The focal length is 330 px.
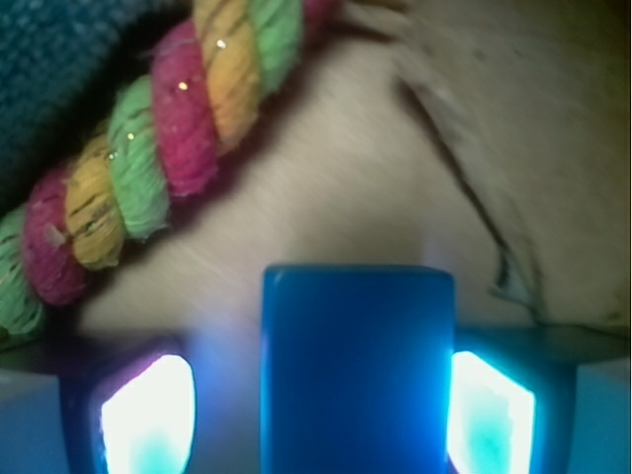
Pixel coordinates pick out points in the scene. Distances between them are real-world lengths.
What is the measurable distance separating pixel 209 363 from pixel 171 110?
0.064 m

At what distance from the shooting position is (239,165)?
0.086m

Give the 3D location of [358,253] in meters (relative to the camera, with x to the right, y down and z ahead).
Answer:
(0.015, 0.003, 0.086)

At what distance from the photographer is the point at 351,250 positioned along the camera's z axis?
86mm

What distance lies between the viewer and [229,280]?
0.087 m

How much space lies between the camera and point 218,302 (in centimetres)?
8.7

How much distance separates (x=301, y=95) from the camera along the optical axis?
0.281ft

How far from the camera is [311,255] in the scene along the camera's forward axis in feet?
0.283

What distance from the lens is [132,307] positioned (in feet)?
0.285

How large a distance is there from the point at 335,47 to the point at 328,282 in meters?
0.063

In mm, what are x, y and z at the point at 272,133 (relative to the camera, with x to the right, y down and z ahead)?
(-7, -29, 86)

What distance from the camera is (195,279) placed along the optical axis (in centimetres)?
8.7

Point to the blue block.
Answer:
[357, 371]
